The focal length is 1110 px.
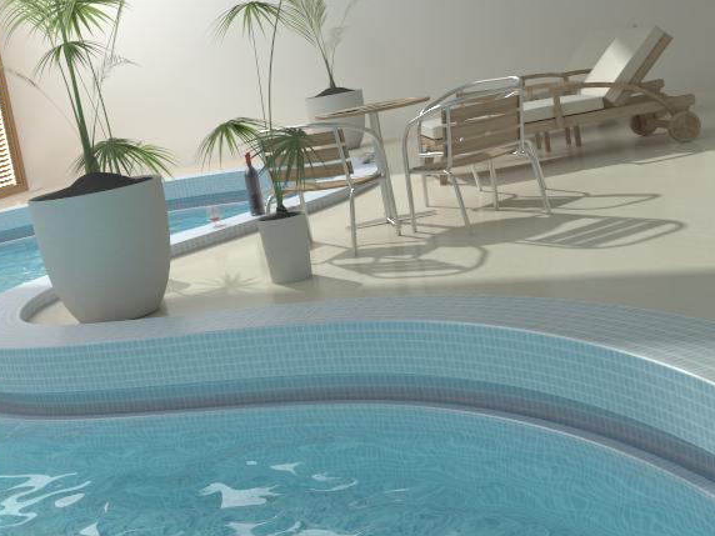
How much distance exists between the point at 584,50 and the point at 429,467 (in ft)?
25.2

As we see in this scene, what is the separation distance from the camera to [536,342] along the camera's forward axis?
144 inches

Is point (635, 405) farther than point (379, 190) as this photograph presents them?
No

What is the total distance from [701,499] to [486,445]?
2.56ft

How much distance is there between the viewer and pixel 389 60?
13157 millimetres

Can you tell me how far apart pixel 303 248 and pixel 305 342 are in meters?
1.28

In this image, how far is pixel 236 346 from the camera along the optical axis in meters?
4.38

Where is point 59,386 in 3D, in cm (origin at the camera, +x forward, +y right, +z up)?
(463, -126, -51)

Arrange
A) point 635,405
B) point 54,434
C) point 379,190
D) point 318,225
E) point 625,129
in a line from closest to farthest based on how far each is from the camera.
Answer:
point 635,405
point 54,434
point 318,225
point 379,190
point 625,129

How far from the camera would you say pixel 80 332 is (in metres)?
4.76

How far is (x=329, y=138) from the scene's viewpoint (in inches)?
234

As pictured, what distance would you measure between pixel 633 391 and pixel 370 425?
1.06 metres

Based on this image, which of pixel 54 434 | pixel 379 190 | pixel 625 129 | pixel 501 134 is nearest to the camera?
pixel 54 434

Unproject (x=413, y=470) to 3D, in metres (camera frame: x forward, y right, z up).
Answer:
(3.56, 0.17, -0.64)

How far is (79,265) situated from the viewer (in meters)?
5.05

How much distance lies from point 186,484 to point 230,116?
10.5 metres

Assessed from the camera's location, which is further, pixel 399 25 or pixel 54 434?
pixel 399 25

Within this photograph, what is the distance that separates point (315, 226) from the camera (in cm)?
720

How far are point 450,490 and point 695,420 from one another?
73 centimetres

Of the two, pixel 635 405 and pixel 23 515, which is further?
pixel 23 515

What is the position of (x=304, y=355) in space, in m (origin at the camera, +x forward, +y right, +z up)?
(4.31, -0.21, -0.34)

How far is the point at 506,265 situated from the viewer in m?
5.09

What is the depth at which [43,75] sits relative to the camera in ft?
47.4
